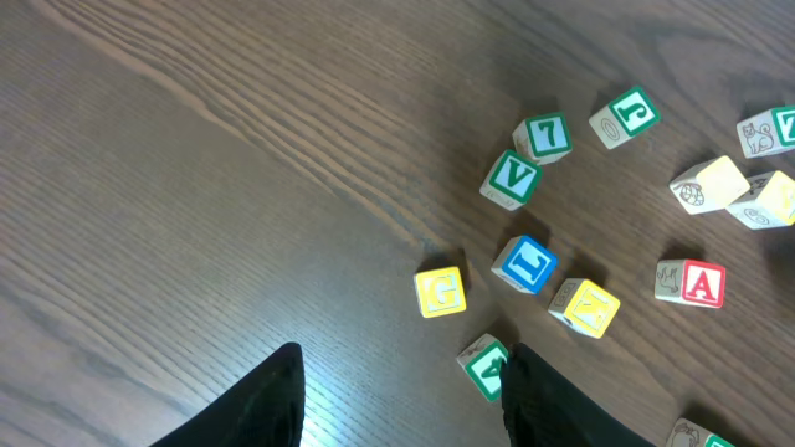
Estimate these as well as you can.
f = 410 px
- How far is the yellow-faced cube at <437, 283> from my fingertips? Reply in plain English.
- That's about 18.0 centimeters.
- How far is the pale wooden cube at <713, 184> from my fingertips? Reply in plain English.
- That's about 30.2 centimeters.
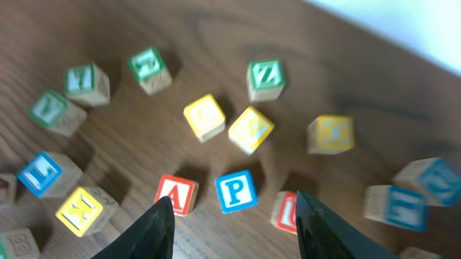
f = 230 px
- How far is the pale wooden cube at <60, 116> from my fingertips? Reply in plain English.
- That's about 20.9 centimeters.
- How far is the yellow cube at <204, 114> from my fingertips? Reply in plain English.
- That's about 13.3 centimeters.
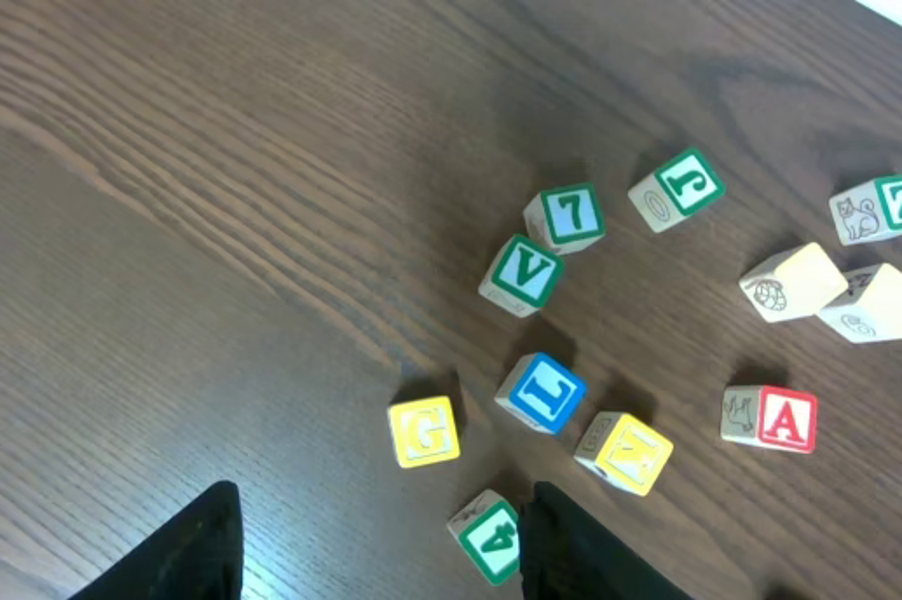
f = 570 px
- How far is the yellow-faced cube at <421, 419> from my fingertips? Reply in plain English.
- That's about 18.3 centimeters.
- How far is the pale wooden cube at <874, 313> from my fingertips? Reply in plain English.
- That's about 32.8 centimeters.
